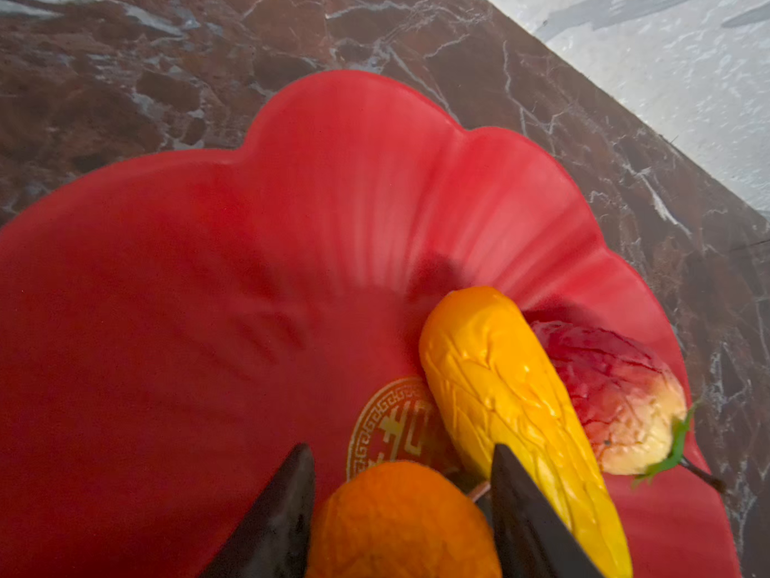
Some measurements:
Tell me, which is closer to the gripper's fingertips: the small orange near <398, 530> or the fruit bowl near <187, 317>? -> small orange
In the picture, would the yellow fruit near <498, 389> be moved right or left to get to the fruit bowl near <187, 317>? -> left
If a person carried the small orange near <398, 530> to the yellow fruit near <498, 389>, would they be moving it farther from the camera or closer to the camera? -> farther
